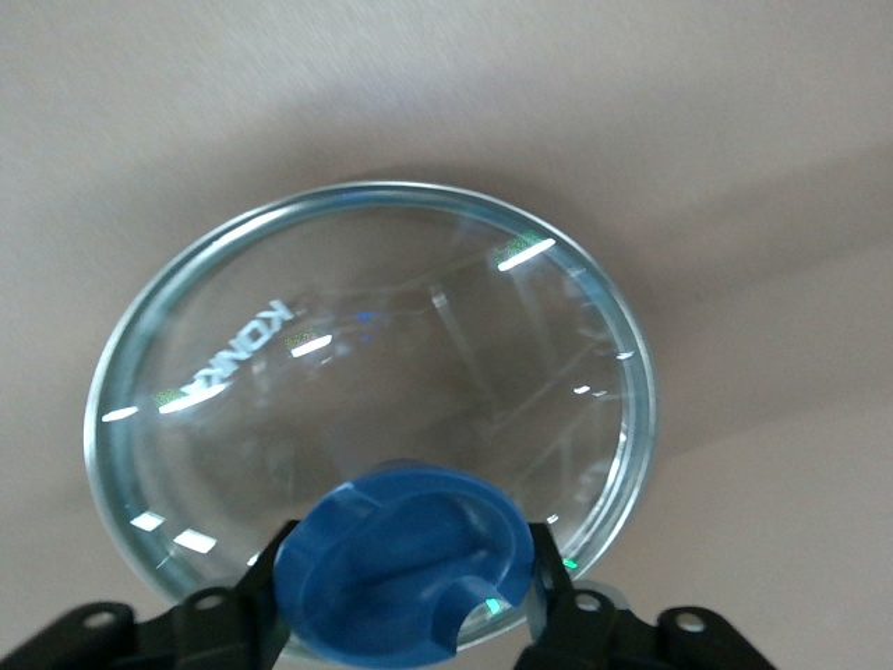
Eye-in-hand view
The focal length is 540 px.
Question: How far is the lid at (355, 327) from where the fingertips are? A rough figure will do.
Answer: It measures 3 in.

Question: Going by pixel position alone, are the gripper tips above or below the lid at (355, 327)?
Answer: In the image, the gripper tips are below the lid at (355, 327).

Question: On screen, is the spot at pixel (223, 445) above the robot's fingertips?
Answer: Yes.

